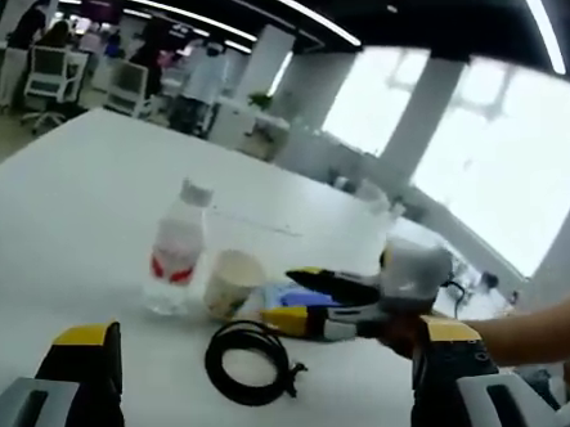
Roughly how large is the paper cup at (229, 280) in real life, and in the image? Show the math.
Actual size ≈ 9.3 cm
Edges: (206, 307), (253, 255)
Size in pixels = √((253 - 206)² + (307 - 255)²) = 70 px
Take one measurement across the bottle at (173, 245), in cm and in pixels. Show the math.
Actual size ≈ 5.2 cm
Edges: (154, 240), (201, 254)
Size in pixels = √((201 - 154)² + (254 - 240)²) = 49 px
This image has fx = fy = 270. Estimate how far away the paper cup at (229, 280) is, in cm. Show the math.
Distance = focal length × actual size / size in pixels = 270 × 9.3 / 70 = 35.9 cm
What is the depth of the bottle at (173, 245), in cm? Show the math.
Distance = focal length × actual size / size in pixels = 270 × 5.2 / 49 = 28.7 cm
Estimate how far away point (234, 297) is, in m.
0.320
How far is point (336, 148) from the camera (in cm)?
275.7
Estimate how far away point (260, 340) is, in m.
0.327
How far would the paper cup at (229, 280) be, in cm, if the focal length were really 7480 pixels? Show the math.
Distance = focal length × actual size / size in pixels = 7480 × 9.3 / 70 = 993.8 cm
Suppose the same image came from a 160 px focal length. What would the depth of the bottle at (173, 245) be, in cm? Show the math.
Distance = focal length × actual size / size in pixels = 160 × 5.2 / 49 = 17.0 cm
